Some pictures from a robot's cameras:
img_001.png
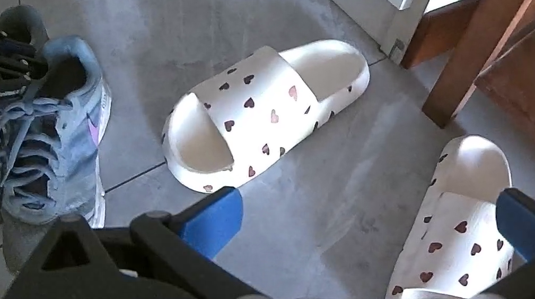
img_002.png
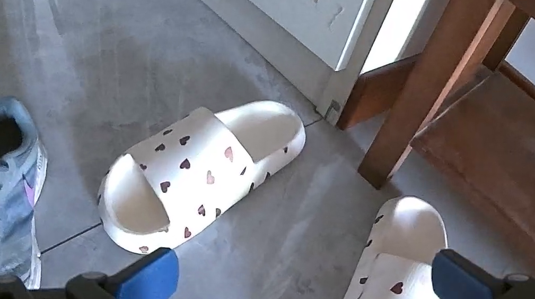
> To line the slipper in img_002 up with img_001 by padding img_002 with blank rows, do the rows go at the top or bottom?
Bottom
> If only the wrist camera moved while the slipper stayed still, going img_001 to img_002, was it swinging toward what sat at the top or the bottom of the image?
The top
